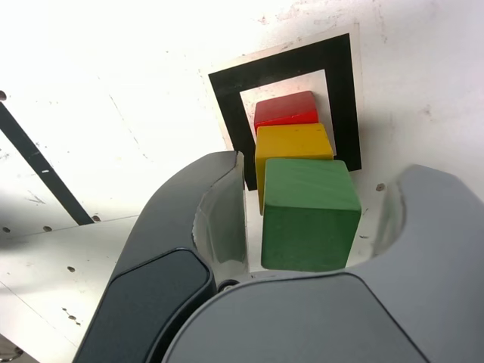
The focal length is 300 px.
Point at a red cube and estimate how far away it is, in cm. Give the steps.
Position in the image: (293, 109)
Edge pixels: (254, 116), (315, 106)
Size in the image = √((315 - 254)² + (116 - 106)²) = 62 px
True size ≈ 4.0 cm
Distance = focal length · true size / size in the image = 300 · 4.0 / 62 = 19.4 cm
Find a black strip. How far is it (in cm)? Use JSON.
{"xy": [10, 128], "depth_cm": 25.1}
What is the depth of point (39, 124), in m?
0.246
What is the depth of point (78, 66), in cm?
21.6
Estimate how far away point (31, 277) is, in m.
0.376
